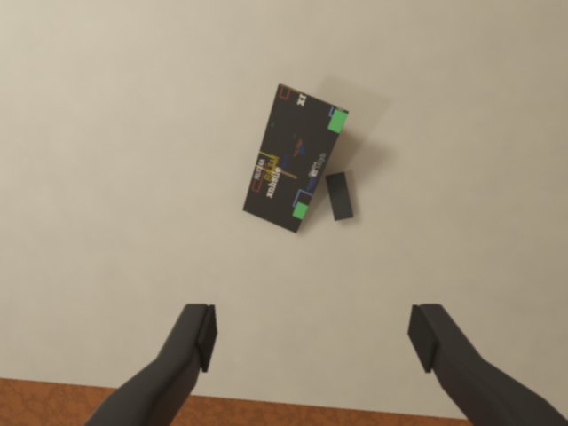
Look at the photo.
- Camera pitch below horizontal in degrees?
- 75°
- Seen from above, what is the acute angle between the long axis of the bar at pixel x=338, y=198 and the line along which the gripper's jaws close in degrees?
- 77°
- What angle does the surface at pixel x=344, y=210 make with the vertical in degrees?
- 90°
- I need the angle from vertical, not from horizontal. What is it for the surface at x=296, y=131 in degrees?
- 69°
